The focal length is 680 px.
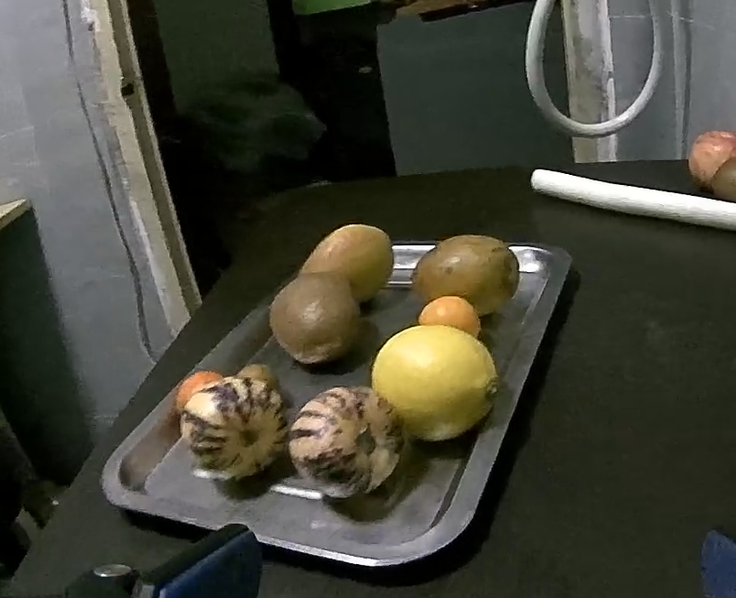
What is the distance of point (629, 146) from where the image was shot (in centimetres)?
90.7

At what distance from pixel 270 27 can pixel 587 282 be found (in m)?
1.89

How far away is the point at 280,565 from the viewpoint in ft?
0.91

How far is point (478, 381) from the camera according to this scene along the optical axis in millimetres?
305

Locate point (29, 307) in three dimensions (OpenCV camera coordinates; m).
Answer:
(-0.655, 0.002, 1.211)

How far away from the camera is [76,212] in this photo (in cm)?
111.0

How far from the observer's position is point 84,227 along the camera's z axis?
112.1cm

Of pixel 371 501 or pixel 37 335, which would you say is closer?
pixel 371 501

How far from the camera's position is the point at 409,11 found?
127.9 centimetres

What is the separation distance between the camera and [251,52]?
206.3 cm

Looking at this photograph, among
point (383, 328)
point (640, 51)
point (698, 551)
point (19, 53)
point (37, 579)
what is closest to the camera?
point (698, 551)

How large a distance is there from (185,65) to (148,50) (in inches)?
38.19

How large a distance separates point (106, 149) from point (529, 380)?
0.91m

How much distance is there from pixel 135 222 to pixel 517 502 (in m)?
0.96

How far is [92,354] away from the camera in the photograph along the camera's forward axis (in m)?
1.24

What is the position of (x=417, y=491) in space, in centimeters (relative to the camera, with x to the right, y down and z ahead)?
(2.2, 8.7, 30.3)

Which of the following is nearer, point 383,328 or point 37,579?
point 37,579

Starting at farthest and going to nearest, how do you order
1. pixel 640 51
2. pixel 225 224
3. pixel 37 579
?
pixel 225 224 → pixel 640 51 → pixel 37 579

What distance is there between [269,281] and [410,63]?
2.748 ft

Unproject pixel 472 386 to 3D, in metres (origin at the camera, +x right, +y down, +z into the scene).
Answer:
(0.047, 0.039, 0.304)

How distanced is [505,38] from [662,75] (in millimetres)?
446

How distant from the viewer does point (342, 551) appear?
0.26 meters

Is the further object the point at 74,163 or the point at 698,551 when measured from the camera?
the point at 74,163
